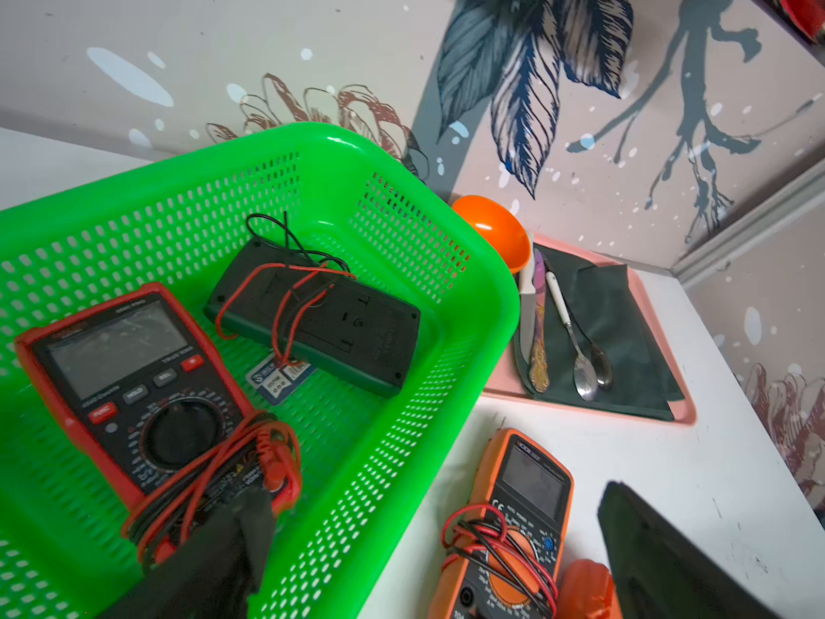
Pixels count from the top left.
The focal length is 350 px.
Operator: If you subtract the horizontal image position of the orange multimeter at x=528, y=514 from that of the red-and-black multimeter at x=130, y=386, measured from the left edge, is the result positive?
A) yes B) no
Robot: B)
Operator: From the camera's perspective, if the gripper moves sideways to knock the orange multimeter at x=528, y=514 aside, is the gripper side closest to the orange multimeter at x=528, y=514 its left or right?
A) right B) left
Robot: A)
Operator: Is the red-and-black multimeter at x=130, y=386 closer to the image's left edge than to its right edge?
A) no B) yes
Robot: B)
